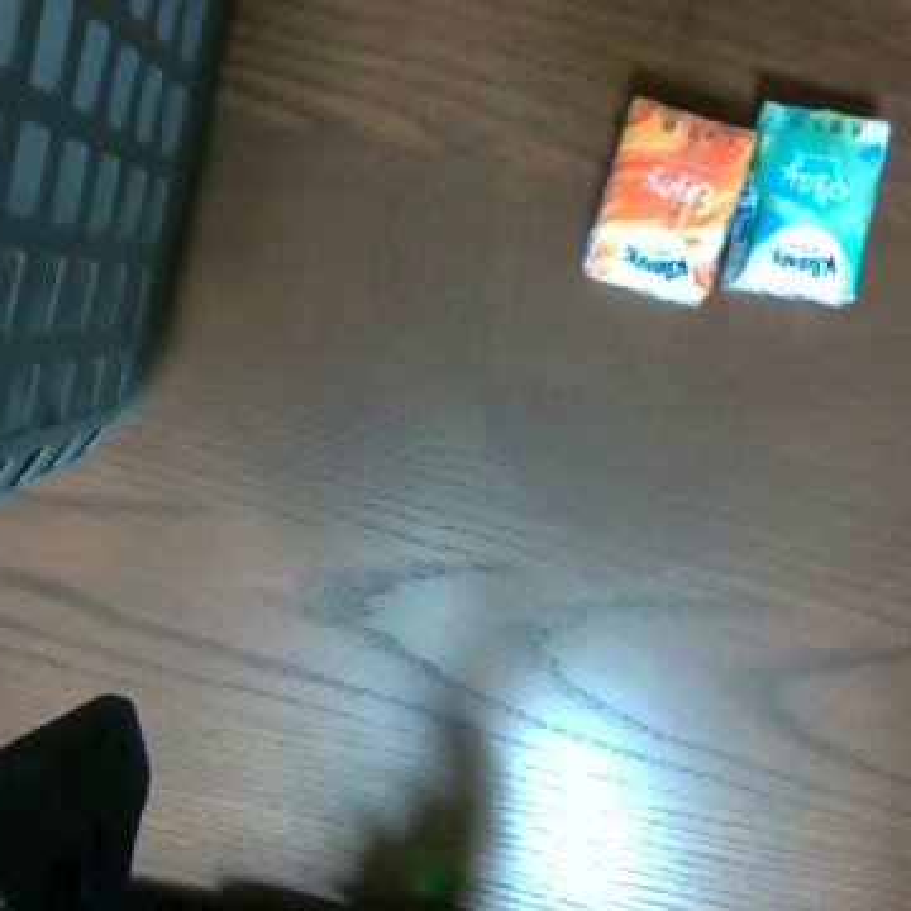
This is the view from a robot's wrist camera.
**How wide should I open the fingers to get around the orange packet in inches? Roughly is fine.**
about 2 inches

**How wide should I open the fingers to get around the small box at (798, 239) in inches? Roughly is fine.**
about 2 inches

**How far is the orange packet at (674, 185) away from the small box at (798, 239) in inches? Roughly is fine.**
about 2 inches

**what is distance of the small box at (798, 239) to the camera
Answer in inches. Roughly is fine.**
about 13 inches

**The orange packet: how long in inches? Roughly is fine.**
about 3 inches

